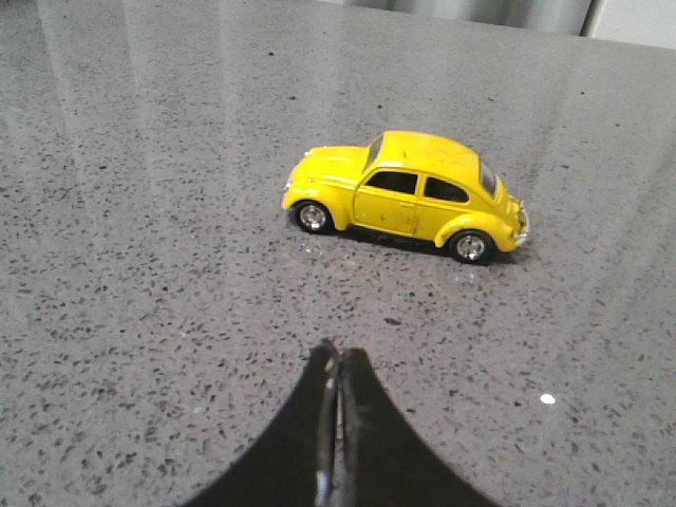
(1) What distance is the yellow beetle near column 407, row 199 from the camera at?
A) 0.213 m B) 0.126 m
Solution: A
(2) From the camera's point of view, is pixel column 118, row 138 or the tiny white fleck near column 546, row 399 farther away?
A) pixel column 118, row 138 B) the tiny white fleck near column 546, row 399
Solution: A
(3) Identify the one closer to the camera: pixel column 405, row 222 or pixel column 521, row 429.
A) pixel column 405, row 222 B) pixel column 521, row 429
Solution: B
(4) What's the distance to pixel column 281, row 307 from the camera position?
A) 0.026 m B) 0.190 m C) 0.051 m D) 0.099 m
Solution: B
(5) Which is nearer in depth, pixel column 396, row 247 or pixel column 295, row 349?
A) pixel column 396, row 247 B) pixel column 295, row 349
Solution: B
